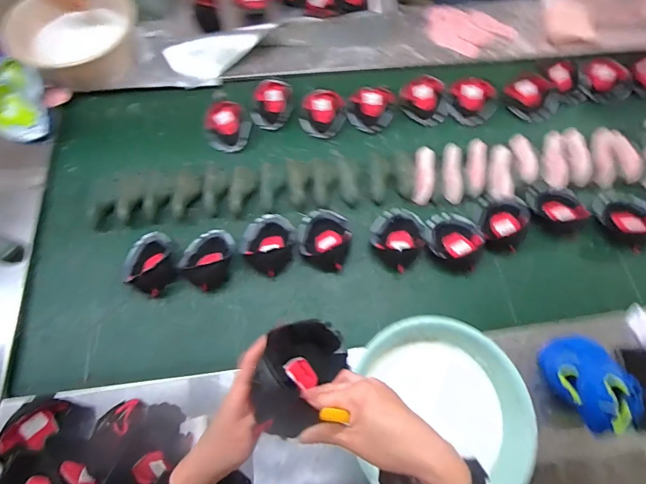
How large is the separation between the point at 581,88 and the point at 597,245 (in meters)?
0.476

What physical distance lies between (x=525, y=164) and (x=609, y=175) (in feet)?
0.724

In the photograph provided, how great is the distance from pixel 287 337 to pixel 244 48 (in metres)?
0.866

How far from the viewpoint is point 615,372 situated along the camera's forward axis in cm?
68.6

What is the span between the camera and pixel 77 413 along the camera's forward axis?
2.238ft

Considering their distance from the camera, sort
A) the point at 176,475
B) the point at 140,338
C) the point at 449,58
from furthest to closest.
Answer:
1. the point at 449,58
2. the point at 140,338
3. the point at 176,475

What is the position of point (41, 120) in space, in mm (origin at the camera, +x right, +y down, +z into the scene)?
(-687, -297, 908)

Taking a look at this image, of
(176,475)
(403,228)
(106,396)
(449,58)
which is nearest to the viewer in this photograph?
(176,475)

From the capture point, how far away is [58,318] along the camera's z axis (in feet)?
2.601

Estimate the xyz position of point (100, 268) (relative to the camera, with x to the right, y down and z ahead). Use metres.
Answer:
(-0.498, 0.058, 0.843)

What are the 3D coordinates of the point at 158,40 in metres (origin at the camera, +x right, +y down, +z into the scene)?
(-0.466, -0.571, 1.042)

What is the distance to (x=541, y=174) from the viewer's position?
968 mm

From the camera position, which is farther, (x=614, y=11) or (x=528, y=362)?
(x=614, y=11)

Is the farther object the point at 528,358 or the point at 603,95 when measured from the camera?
the point at 603,95

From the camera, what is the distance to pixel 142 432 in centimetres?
64.0

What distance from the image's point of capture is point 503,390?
67.8 centimetres

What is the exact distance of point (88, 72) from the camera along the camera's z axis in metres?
0.970

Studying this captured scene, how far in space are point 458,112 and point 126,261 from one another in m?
0.915

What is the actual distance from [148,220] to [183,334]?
0.914 ft

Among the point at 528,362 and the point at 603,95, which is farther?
the point at 603,95

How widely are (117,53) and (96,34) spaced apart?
0.059 meters

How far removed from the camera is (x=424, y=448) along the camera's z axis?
1.103ft

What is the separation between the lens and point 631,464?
1357 millimetres
